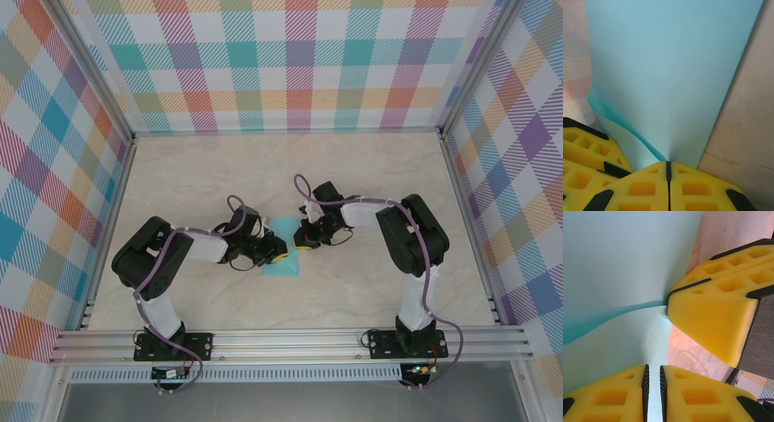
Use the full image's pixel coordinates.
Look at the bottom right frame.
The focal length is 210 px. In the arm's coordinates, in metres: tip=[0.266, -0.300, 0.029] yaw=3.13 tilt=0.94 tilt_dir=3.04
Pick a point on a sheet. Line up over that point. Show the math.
Sheet: at (592, 244)
Spot straight below the gripper: (634, 363)
Error right in the image ≈ -0.014 m
Error up in the image ≈ 0.061 m
Image right, in the arm's axes = (cos(yaw), sin(yaw)) = (cos(3.13), sin(3.13)) = (-1.000, 0.012)
Image up, in the arm's axes = (-sin(yaw), cos(yaw)) = (-0.012, -1.000)
Move = error right × image right + error up × image up = -0.014 × (-1.000, 0.012) + 0.061 × (-0.012, -1.000) = (0.013, -0.061) m
New position = tip + move = (0.266, -0.300) + (0.013, -0.061) = (0.279, -0.361) m
Length of the move = √(0.013² + (-0.061)²) = 0.062 m
Lined up before moving (within 0.02 m)? 0.062 ≥ 0.02, so no
